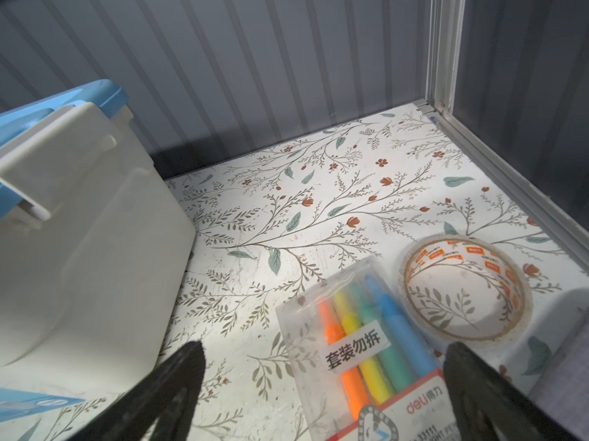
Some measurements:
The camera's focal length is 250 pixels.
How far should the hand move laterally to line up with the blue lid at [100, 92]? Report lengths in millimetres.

left: 189

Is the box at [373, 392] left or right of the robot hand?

right

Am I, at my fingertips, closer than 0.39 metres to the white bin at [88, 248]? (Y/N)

Y

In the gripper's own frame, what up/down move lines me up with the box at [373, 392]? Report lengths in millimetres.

down: 86

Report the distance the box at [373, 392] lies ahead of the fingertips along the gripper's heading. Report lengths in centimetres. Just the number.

3.5

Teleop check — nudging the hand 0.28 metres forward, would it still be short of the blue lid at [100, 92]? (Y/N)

N

